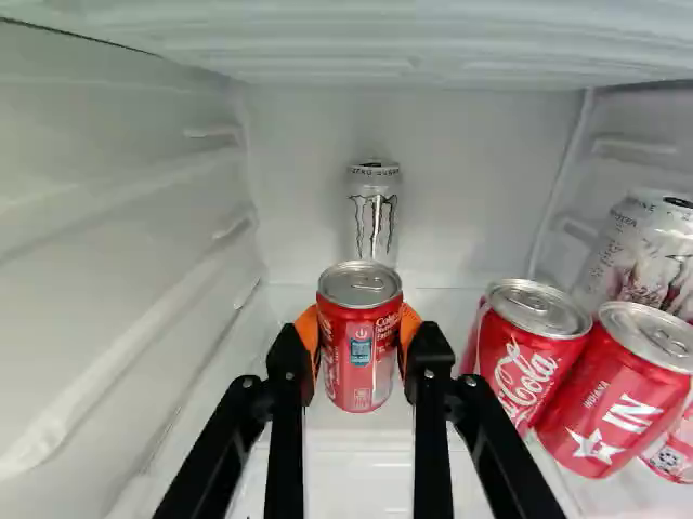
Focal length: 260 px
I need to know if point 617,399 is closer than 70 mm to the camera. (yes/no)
no

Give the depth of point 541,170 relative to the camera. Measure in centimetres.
29.7 cm

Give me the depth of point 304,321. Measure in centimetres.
14.8 cm

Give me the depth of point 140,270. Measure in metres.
0.159 m

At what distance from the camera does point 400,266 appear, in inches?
13.9 in

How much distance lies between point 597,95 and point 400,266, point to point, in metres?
0.271 m

